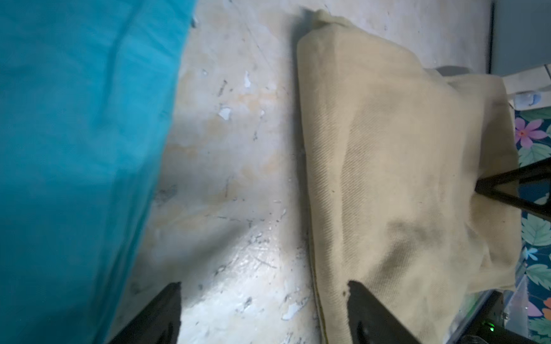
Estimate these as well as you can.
Q: How far apart, point to point, are point <510, 212> and point <340, 37>? In cm, please. Number only.
A: 30.5
Q: Which one is farther, camera-wise: point <388, 277> or point <510, 212>?
A: point <510, 212>
Q: What's the distance from my viewpoint to point <39, 161>? In cm, please. Number only.
A: 5.9
Q: If you measured straight from point <388, 277> to point <39, 161> with a ruler, what would you get? In cm, please. Number only.
A: 19.6
Q: What's the z-distance of point <338, 147> from the camera? In cm, please. Number only.
A: 13.0
